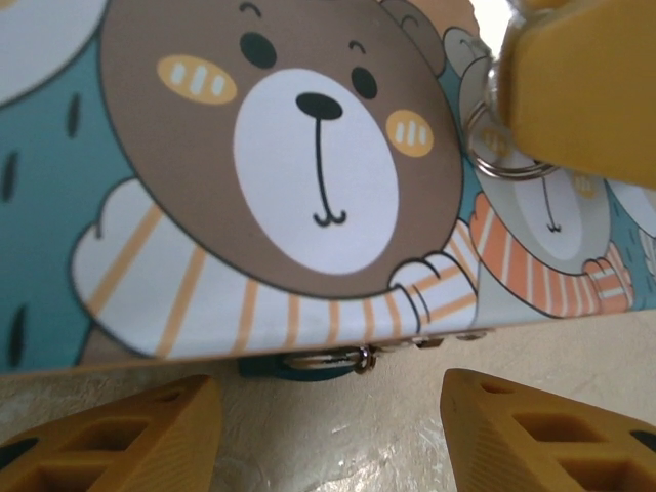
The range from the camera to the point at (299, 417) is 11.5cm.
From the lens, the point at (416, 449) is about 13.2cm away.
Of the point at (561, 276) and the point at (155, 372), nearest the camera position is the point at (561, 276).
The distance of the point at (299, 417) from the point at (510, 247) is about 7.9cm.
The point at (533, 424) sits 7.2cm from the camera.
